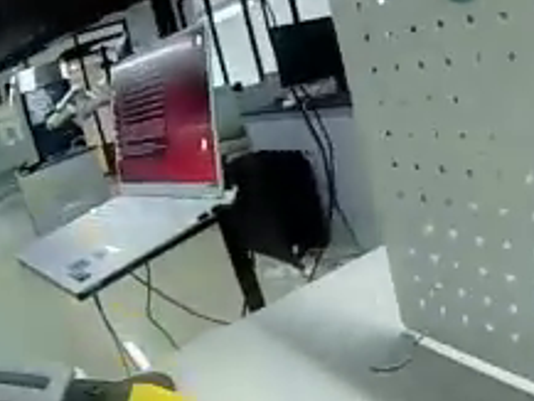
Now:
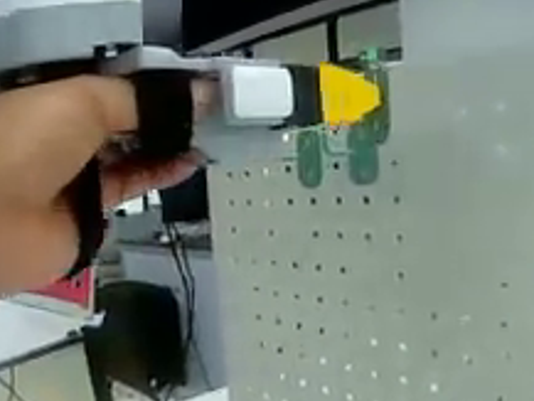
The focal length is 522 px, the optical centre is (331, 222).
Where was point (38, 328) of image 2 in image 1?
[166, 218]
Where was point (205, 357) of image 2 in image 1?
[349, 214]
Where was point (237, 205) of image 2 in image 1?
[373, 40]
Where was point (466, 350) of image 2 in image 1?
out of view
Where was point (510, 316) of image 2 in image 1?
out of view
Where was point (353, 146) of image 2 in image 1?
out of view
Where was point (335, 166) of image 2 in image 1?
out of view
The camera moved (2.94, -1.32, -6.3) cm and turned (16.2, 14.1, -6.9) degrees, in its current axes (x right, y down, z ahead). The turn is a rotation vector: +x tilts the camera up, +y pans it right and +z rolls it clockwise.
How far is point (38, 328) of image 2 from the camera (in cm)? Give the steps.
In image 1: (166, 218)
Lens distortion: too large to triangulate
Depth ≈ 67.7 cm
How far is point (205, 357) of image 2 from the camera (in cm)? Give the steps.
In image 1: (349, 214)
Lens distortion: too large to triangulate
Depth ≈ 253.9 cm
